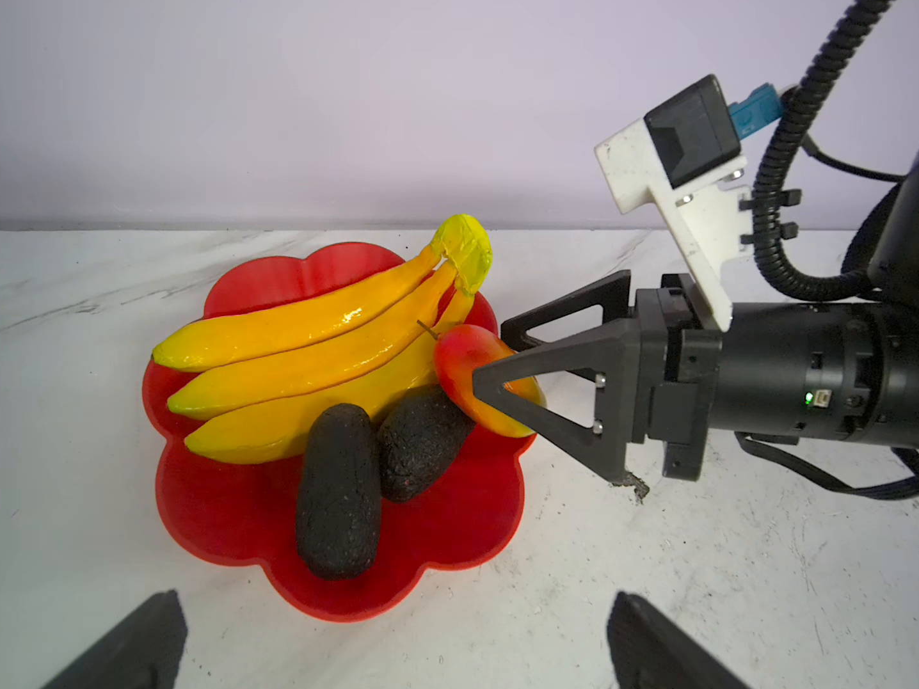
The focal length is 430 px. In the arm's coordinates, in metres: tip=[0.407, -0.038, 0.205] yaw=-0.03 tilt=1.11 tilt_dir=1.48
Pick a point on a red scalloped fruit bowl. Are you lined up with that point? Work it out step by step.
Red scalloped fruit bowl: pixel (225, 505)
Going straight down, the gripper lands at: (356, 686)
Offset right in the picture ≈ -0.082 m
Offset up in the picture ≈ 0.082 m
Picture right, in the arm's axes = (cos(yaw), sin(yaw)) = (cos(-0.03), sin(-0.03)) = (1.000, -0.030)
Picture up, in the arm's axes = (-sin(yaw), cos(yaw)) = (0.030, 1.000)
Move = offset right × picture right + offset up × picture up = -0.082 × (1.000, -0.030) + 0.082 × (0.030, 1.000) = (-0.080, 0.084) m
New position = tip + move = (0.407, -0.038) + (-0.080, 0.084) = (0.327, 0.046) m
Distance to move = √((-0.080)² + 0.084²) = 0.116 m
Lined up (within 0.02 m)? 0.116 ≥ 0.02, so no
